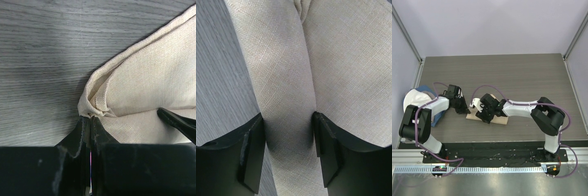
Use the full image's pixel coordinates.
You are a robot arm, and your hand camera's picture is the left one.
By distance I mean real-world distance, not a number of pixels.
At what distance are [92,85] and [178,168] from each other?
110 mm

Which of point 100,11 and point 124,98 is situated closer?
point 100,11

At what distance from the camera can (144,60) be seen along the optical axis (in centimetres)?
15.1

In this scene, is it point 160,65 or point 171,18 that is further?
point 160,65

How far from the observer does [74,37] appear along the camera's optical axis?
0.357ft

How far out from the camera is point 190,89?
8.72 inches

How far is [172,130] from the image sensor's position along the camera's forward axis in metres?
0.22

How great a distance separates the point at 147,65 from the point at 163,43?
0.02 meters

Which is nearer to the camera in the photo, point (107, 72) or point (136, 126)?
point (107, 72)

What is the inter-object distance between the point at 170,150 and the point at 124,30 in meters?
0.11

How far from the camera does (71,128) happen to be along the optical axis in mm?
158

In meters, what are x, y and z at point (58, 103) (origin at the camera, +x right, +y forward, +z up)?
(-0.033, 0.133, -0.004)

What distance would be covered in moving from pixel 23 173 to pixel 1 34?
0.09 metres

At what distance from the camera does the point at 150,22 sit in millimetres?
132

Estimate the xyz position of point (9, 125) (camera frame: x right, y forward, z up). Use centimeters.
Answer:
(-6.9, 12.2, -2.2)

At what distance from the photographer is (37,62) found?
10.6 cm

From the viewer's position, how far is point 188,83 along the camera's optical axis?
0.696ft
